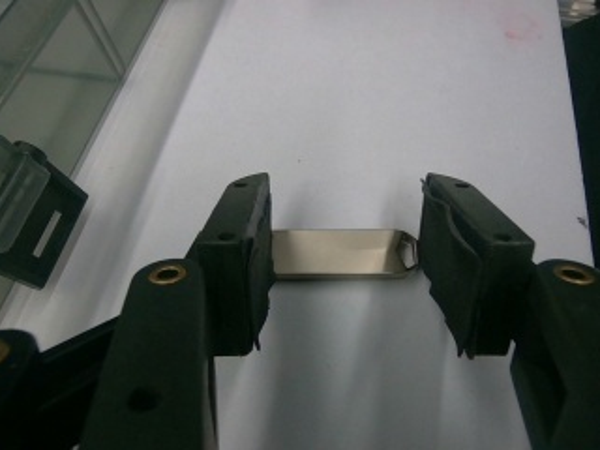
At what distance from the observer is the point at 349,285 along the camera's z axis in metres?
0.096

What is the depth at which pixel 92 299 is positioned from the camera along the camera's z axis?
0.107 meters

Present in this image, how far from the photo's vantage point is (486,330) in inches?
3.00

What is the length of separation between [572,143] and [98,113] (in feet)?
0.481

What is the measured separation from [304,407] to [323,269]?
1.26 inches

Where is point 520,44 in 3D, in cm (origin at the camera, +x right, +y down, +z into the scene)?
(7.9, -6.5, 14.1)

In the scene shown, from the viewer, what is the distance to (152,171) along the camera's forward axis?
12.3cm

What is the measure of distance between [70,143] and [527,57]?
0.492ft

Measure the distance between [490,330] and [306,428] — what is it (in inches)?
1.80

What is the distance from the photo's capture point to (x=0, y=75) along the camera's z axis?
90 mm

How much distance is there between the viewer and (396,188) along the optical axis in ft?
0.383

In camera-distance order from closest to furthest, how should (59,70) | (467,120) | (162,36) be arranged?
(59,70) → (467,120) → (162,36)

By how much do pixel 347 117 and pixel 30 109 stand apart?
0.278ft

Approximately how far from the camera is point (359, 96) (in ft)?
0.435

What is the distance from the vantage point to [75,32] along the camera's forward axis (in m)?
0.110

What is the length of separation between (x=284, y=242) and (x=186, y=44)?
92 mm

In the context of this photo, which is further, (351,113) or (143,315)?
(351,113)

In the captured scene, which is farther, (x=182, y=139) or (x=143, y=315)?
(x=182, y=139)

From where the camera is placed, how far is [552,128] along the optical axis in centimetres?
12.4

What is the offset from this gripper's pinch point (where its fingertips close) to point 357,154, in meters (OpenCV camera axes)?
(0.002, -0.023, 0.012)

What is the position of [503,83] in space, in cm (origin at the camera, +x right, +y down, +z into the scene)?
(6.9, -4.8, 13.3)

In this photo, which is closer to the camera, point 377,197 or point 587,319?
point 587,319

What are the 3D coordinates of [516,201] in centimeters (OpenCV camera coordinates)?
(6.2, -0.7, 11.3)

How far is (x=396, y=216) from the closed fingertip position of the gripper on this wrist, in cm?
1.2

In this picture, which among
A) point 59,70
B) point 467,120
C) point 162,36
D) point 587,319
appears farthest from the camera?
point 162,36

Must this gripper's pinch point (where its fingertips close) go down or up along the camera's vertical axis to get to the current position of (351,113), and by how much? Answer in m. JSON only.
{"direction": "up", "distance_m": 0.038}

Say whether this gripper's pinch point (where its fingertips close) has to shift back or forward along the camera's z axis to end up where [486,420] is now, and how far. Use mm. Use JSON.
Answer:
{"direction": "back", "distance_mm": 21}
